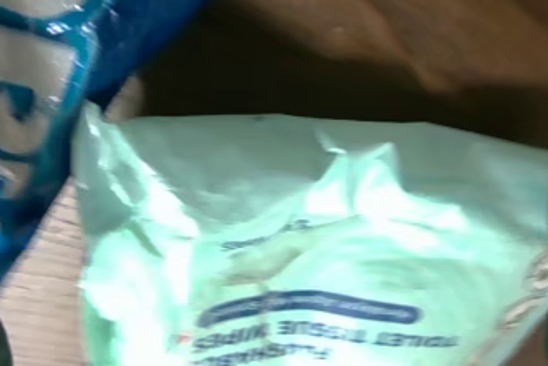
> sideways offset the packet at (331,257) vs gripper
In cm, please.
right by 1.4 centimetres
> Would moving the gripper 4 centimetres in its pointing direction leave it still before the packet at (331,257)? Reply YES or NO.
NO
